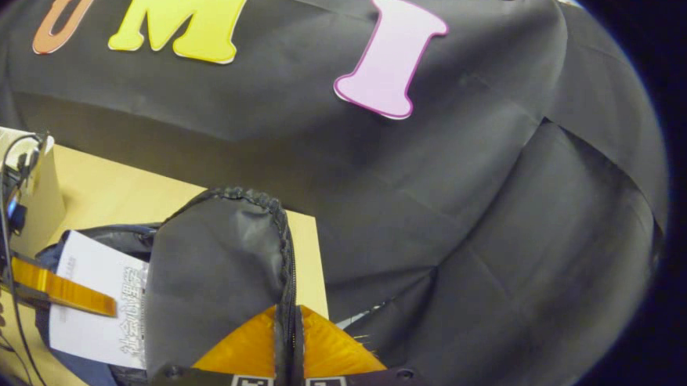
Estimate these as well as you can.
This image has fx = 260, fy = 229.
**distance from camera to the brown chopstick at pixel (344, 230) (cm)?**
No brown chopstick visible

